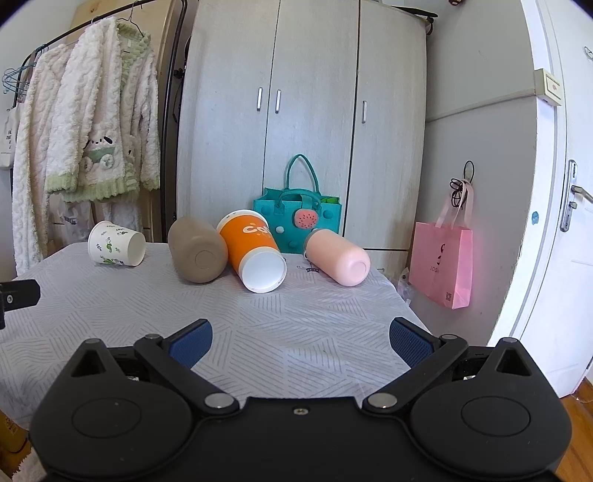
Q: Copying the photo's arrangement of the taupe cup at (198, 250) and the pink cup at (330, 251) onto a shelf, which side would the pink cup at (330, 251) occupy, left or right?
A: right
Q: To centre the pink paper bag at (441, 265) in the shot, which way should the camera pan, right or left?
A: right
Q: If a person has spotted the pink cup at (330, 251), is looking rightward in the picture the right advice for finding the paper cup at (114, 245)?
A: no
